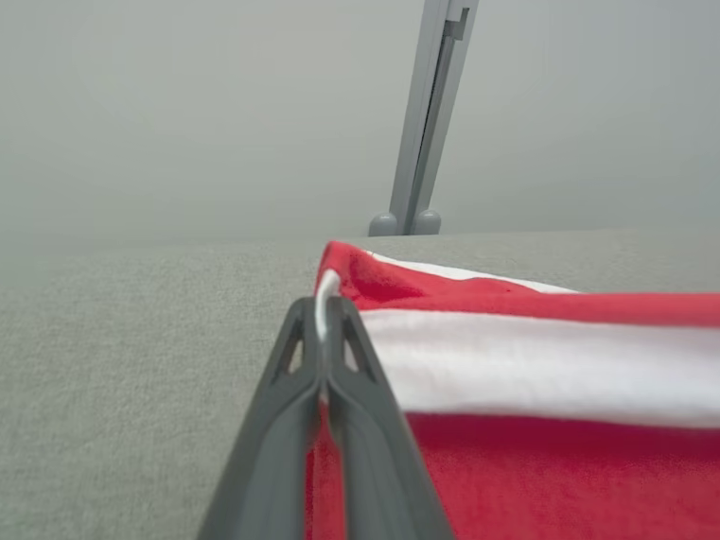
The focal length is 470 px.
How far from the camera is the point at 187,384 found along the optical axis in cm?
19.8

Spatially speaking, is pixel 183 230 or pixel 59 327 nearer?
pixel 59 327

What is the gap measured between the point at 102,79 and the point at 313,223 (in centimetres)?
29.6

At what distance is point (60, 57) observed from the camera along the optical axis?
17.72 inches

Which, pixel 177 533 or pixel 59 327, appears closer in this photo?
pixel 177 533

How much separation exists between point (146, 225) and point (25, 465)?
1.486 ft

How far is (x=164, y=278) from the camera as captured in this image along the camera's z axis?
27.1 centimetres

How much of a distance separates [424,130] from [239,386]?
0.491 metres

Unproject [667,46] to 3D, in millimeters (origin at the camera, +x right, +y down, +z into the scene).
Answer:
(409, -298, 627)

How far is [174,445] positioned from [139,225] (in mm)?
461

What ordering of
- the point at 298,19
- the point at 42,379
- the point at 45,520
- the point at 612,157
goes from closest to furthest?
the point at 45,520, the point at 42,379, the point at 298,19, the point at 612,157

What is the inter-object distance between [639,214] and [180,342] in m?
0.789

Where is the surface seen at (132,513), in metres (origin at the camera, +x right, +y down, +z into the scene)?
(-0.077, 0.083, 0.148)

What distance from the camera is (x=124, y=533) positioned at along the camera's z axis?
142mm

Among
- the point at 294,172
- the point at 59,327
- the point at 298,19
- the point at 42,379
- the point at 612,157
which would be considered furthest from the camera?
the point at 612,157

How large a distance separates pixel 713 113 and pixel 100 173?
0.862 metres

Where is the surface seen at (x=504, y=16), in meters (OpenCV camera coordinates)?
(0.170, -0.300, 0.554)

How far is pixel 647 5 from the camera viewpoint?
0.589 meters

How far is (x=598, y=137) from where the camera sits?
0.677 meters

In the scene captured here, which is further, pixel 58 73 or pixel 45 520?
pixel 58 73

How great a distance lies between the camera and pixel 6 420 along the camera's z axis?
173 millimetres

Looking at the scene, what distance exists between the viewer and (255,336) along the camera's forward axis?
231 mm

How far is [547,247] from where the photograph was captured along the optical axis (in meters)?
0.362
